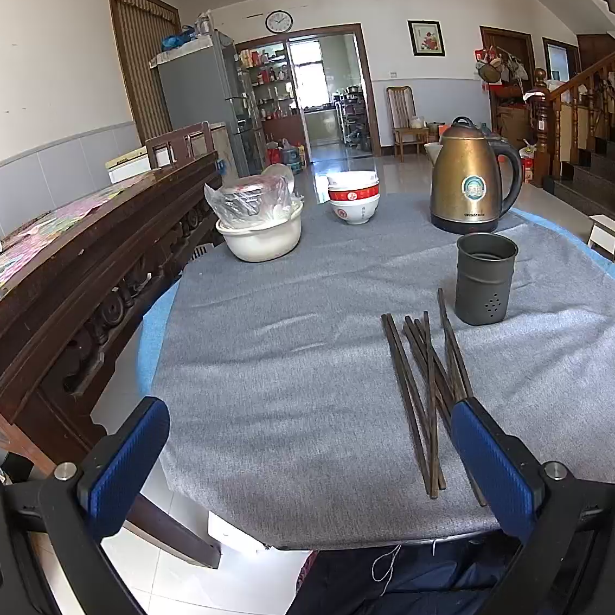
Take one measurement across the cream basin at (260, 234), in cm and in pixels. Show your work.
True size ≈ 15.2 cm
Edges: (228, 246), (301, 221)
Size in pixels = sqrt((301 - 228)^2 + (246 - 221)^2) = 77 px
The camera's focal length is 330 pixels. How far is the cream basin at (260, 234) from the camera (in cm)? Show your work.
Depth = focal length * true size / size in pixels = 330 * 15.2 / 77 = 65.1 cm
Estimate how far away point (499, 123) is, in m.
3.778
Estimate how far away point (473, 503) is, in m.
0.211
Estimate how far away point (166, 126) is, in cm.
248.7
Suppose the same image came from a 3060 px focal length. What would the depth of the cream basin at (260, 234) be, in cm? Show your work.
Depth = focal length * true size / size in pixels = 3060 * 15.2 / 77 = 604.1 cm
